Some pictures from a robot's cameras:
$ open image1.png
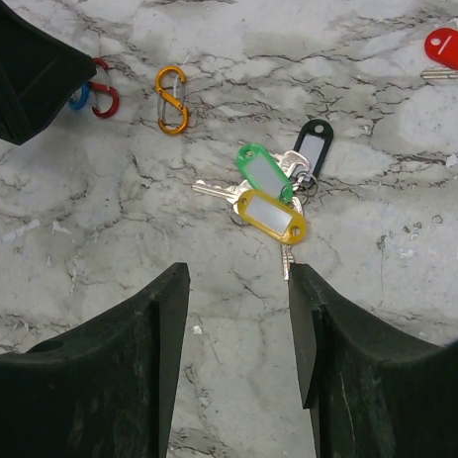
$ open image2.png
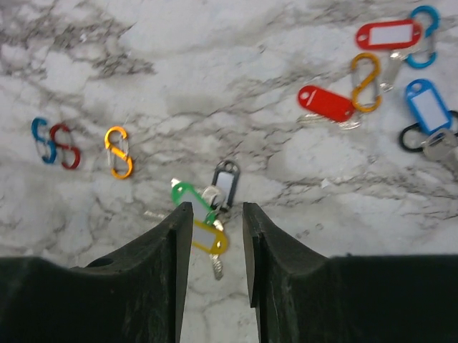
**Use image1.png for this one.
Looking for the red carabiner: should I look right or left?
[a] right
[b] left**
[b] left

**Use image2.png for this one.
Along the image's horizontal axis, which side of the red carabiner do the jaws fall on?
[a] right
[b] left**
[a] right

